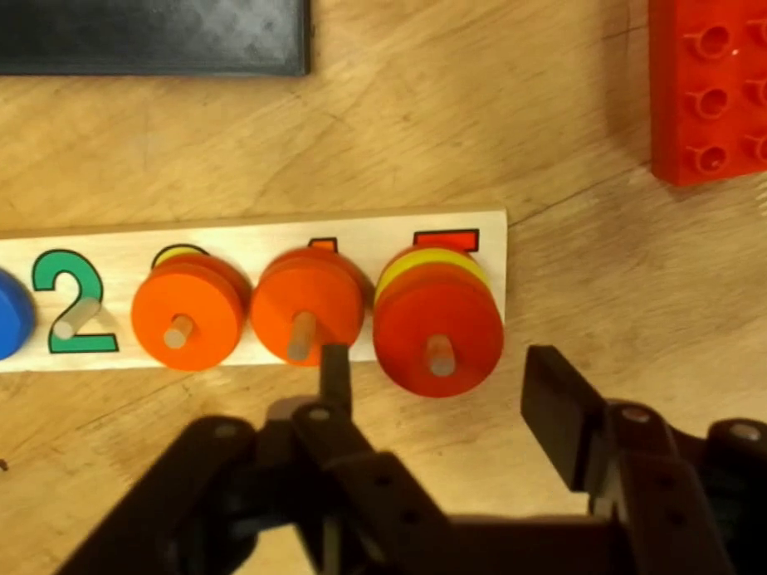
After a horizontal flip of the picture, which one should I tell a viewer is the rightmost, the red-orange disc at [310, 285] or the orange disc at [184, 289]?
the orange disc
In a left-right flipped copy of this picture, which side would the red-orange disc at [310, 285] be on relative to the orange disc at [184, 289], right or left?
left
